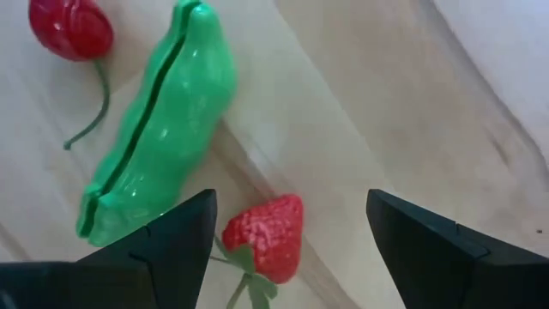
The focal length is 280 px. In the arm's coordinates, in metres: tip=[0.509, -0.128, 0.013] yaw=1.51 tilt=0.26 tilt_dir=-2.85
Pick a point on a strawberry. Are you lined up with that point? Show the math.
Strawberry: pixel (263, 236)
Spot straight below the gripper: (300, 190)
Gap right in the image ~ -0.014 m
Gap up in the image ~ -0.015 m
Image right, in the arm's axes = (cos(yaw), sin(yaw)) = (cos(1.51), sin(1.51)) = (0.061, 0.998)
Image up, in the arm's axes = (-sin(yaw), cos(yaw)) = (-0.998, 0.061)
Move = gap right * image right + gap up * image up = -0.014 * (0.061, 0.998) + (-0.015) * (-0.998, 0.061) = (0.014, -0.015) m
New position = tip + move = (0.509, -0.128) + (0.014, -0.015) = (0.523, -0.143) m
Distance to move = sqrt(0.014**2 + (-0.015)**2) = 0.021 m
Lined up (within 0.02 m)? 0.021 >= 0.02, so no
